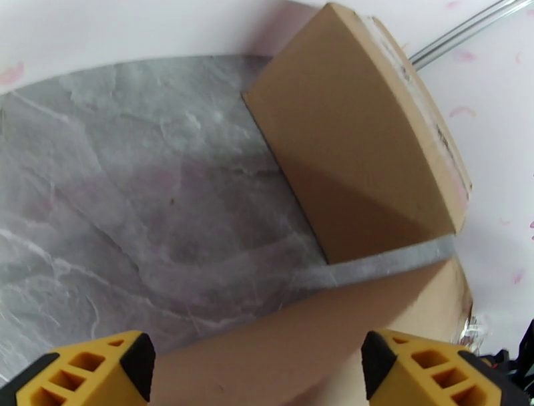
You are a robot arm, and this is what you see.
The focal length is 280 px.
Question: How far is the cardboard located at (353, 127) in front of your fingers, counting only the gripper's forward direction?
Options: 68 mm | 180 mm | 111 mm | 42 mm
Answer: 180 mm

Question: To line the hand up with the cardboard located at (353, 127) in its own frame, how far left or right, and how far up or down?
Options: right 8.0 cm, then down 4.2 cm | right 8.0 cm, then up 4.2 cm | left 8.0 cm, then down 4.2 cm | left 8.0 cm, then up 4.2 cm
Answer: right 8.0 cm, then up 4.2 cm

